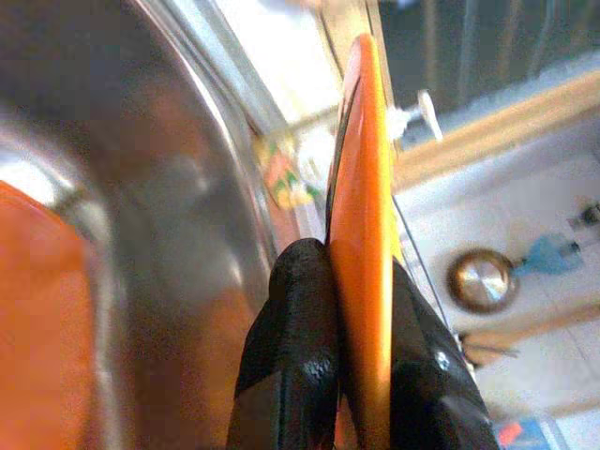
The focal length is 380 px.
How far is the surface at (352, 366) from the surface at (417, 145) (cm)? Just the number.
75.6
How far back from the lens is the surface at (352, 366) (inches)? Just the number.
2.5
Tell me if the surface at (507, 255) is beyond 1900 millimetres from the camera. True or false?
false
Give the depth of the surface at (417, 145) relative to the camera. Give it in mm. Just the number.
762
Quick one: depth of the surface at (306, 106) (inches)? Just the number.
18.9
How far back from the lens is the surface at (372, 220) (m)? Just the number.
0.060
